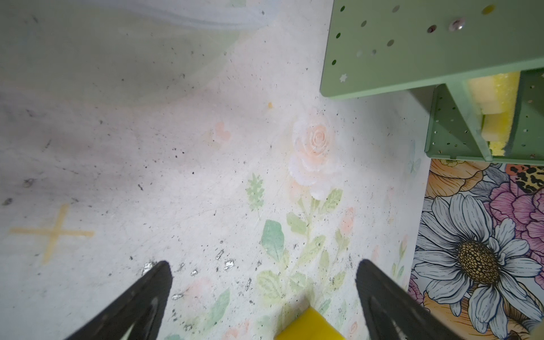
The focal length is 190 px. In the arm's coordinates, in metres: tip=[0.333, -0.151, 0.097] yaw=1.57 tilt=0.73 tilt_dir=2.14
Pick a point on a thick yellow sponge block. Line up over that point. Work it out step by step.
Thick yellow sponge block: at (486, 90)
Where the gripper would land: (202, 219)
Offset right in the picture ≈ 0.207 m
Offset up in the picture ≈ 0.102 m
Picture right, in the arm's axes = (cos(yaw), sin(yaw)) = (cos(1.57), sin(1.57)) = (0.001, 1.000)
Picture up, in the arm's axes = (-sin(yaw), cos(yaw)) = (-1.000, 0.001)
Move = offset right × picture right + offset up × picture up = 0.207 × (0.001, 1.000) + 0.102 × (-1.000, 0.001) = (-0.102, 0.207) m
Goal = tip + move = (0.333, -0.151) + (-0.102, 0.207) = (0.231, 0.056) m
Length of the move = √((-0.102)² + 0.207²) = 0.231 m
Already lined up (within 0.02 m)? 0.231 ≥ 0.02, so no
